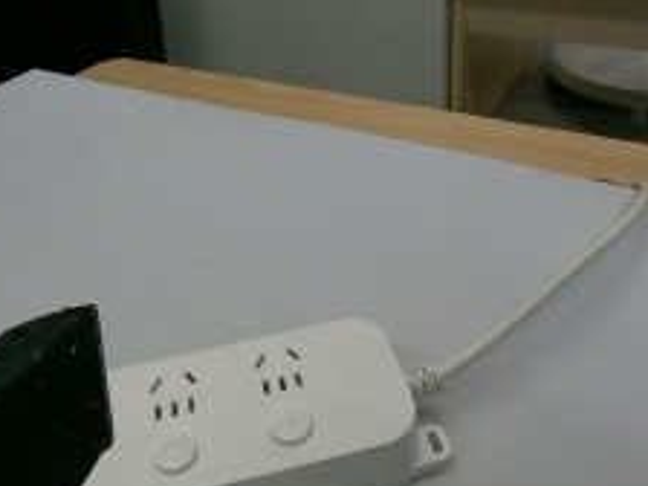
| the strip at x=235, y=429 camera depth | 227 mm |
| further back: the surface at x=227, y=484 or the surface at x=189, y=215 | The surface at x=189, y=215 |
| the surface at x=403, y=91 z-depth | 1592 mm |
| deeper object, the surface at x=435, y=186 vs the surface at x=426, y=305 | The surface at x=435, y=186 |
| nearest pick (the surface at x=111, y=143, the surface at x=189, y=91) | The surface at x=111, y=143 |
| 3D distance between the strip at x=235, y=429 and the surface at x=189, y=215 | 203 mm |
